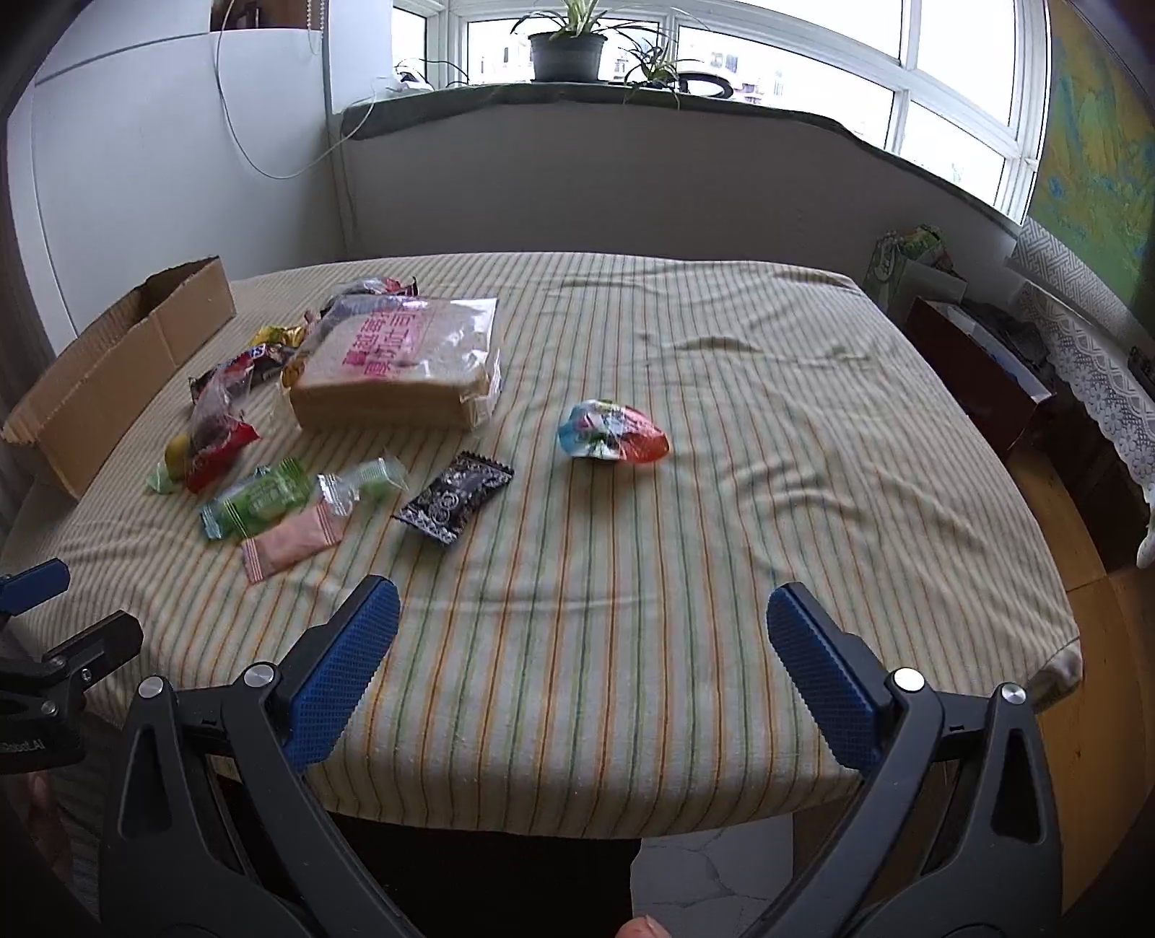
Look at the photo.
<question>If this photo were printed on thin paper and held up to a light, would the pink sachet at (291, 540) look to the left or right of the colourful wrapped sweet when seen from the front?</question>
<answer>Left</answer>
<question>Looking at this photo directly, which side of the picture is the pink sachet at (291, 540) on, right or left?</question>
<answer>Left</answer>
